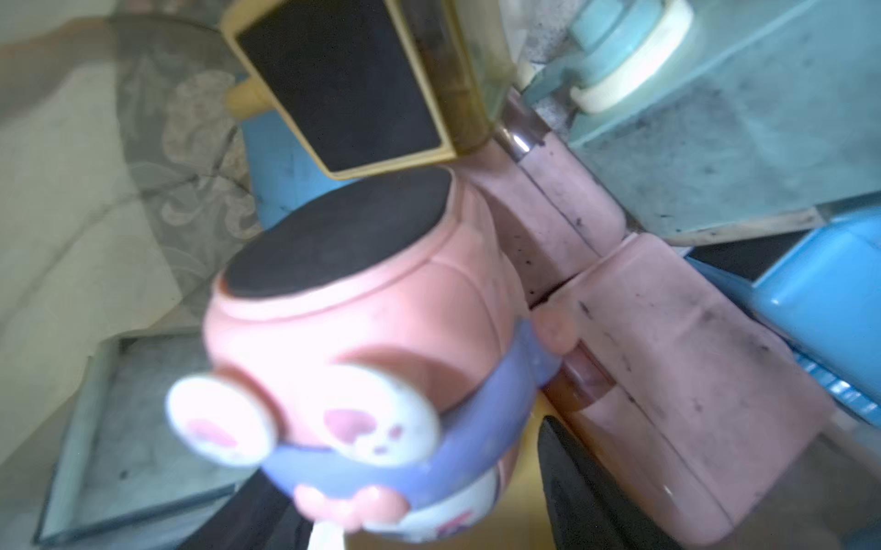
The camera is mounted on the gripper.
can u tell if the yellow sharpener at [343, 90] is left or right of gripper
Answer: Left.
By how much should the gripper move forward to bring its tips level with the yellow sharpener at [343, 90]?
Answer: About 2.4 cm.
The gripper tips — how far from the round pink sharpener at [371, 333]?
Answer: About 6.0 cm.
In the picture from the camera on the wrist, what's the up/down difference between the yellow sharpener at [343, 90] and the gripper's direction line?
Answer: Up: 9.1 cm.
